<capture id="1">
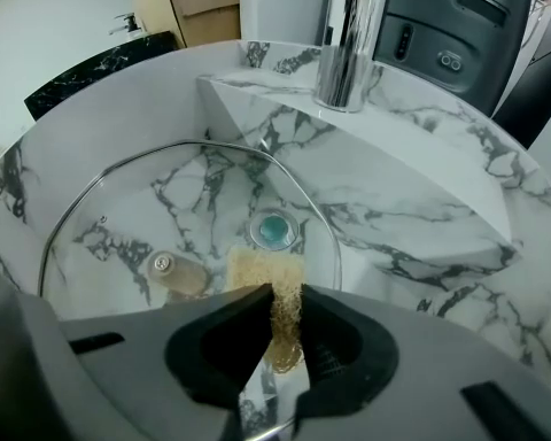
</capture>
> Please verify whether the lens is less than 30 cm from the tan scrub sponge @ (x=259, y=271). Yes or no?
Yes
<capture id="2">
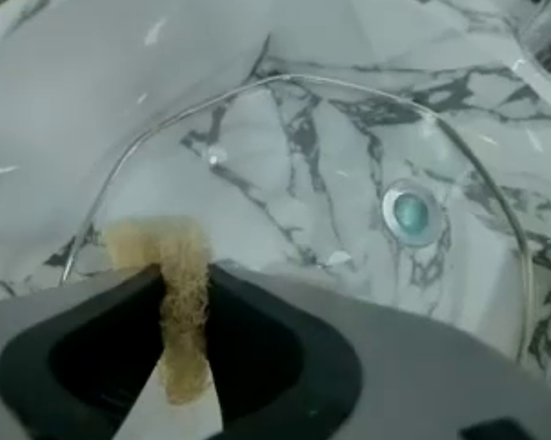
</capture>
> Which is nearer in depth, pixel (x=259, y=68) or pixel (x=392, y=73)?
pixel (x=392, y=73)
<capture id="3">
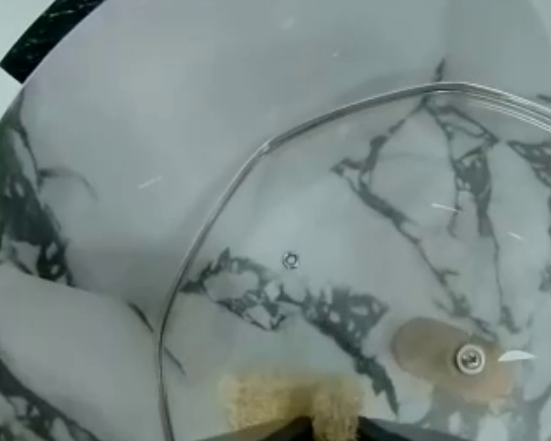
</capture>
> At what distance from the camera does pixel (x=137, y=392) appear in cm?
13.6
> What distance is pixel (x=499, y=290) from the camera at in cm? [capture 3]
12.4
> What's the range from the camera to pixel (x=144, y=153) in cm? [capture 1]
20.7
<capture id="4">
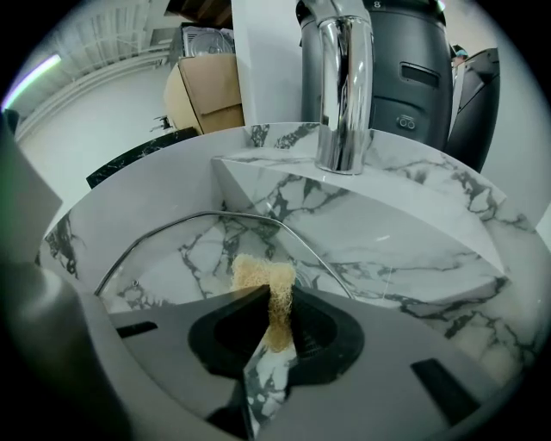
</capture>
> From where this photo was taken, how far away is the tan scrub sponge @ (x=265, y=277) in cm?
10.4
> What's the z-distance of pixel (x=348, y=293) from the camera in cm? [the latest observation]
14.1
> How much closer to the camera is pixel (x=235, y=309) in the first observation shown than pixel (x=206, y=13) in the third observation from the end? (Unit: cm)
5.2
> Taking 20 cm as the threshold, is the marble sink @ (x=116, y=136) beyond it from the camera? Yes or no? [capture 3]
No
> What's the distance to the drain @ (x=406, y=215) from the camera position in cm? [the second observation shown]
24.9
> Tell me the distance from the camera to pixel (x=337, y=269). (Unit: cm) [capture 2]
22.8
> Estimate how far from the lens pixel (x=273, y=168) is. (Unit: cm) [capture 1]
20.3
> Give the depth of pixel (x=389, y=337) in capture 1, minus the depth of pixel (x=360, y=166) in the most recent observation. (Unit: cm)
-5.0
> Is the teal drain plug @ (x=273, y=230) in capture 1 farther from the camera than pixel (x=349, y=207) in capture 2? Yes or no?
No
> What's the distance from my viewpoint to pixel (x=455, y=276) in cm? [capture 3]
14.0
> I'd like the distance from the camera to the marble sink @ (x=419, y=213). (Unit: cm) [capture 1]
10.4
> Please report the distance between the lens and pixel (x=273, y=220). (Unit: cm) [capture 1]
21.7
